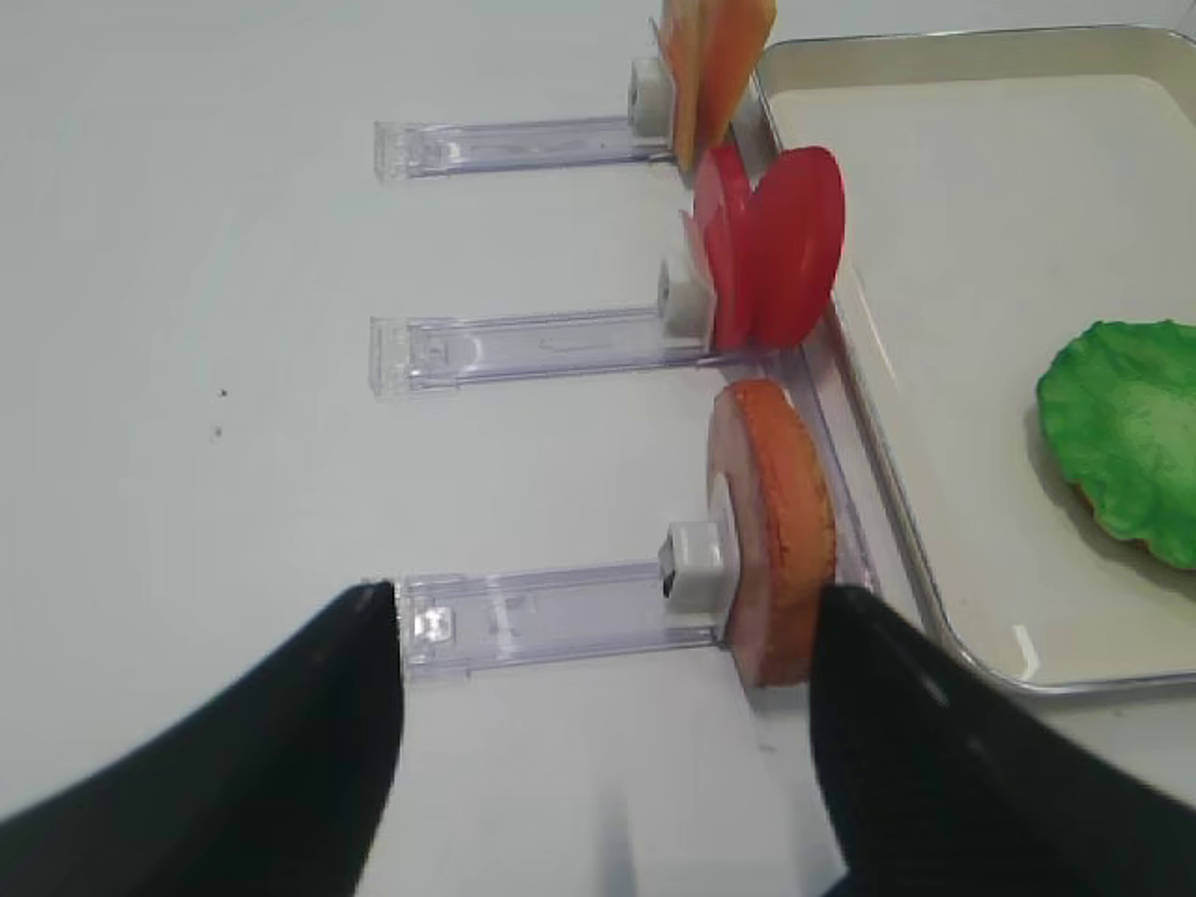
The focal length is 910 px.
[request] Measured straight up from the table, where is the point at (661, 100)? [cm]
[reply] It's 3.4 cm up.
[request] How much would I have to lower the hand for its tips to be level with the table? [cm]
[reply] I'd estimate 20.0 cm.
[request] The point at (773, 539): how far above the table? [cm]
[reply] It's 8.8 cm up.
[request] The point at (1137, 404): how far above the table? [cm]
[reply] Its height is 1.9 cm.
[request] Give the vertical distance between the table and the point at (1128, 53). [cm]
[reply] It's 1.8 cm up.
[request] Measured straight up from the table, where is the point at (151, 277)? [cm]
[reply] It's 0.0 cm up.
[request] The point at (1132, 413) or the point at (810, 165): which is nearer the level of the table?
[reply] It's the point at (1132, 413).
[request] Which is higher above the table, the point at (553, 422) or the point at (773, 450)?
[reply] It's the point at (773, 450).
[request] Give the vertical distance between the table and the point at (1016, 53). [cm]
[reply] It's 1.9 cm up.
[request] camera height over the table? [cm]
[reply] It's 31.4 cm up.
